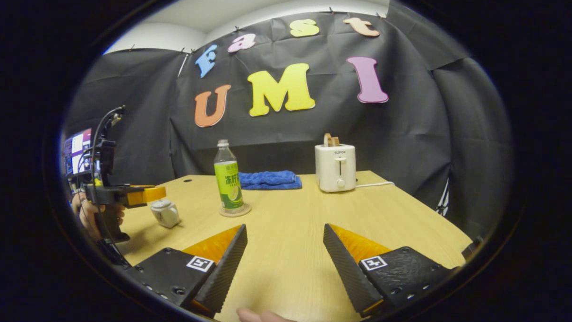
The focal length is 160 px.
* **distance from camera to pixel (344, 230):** 11.8 centimeters
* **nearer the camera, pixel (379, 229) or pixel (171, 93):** Pixel (379, 229)
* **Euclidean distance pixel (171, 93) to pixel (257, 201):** 147.0 centimeters
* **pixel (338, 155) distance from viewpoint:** 44.3 centimeters
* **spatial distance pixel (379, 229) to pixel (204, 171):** 106.2 centimeters
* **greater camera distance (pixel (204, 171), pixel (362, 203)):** Pixel (204, 171)
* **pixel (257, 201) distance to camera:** 46.1 centimeters
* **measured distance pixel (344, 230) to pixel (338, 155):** 35.5 centimeters
